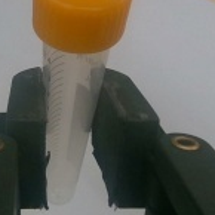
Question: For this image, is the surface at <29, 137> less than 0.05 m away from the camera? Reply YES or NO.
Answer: NO

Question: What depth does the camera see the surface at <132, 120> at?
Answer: 0.077 m

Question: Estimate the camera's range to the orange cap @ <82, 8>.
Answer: 0.054 m

